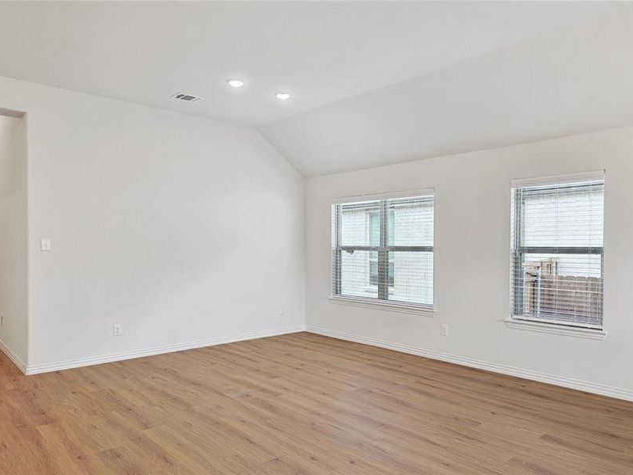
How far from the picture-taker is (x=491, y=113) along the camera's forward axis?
4.25m

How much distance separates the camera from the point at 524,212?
4.54 metres

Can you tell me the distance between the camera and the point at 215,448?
9.47 feet

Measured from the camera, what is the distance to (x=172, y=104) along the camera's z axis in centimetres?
519

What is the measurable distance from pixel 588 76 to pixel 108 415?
4372 mm

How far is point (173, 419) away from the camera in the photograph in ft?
11.1

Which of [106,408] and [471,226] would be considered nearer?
[106,408]

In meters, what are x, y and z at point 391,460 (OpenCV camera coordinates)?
(0.44, 1.30, 2.74)

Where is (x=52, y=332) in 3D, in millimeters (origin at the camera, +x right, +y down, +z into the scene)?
(-2578, 924, 4623)

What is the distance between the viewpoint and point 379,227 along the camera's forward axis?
19.6ft

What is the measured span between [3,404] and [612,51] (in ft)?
17.1

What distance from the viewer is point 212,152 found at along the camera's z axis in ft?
19.1

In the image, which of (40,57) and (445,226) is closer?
(40,57)

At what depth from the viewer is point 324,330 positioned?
655 cm

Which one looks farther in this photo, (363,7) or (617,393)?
(617,393)

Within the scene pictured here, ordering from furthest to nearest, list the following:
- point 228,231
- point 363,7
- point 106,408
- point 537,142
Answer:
1. point 228,231
2. point 537,142
3. point 106,408
4. point 363,7

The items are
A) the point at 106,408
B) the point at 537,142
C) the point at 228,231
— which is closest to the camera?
the point at 106,408

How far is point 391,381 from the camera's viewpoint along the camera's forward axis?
435 cm

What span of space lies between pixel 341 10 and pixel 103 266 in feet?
11.6

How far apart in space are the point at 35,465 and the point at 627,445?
11.7 ft

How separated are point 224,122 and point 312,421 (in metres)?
3.92

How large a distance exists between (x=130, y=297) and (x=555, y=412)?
4.21 metres

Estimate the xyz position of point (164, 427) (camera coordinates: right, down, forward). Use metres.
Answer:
(-1.03, 1.30, 3.21)
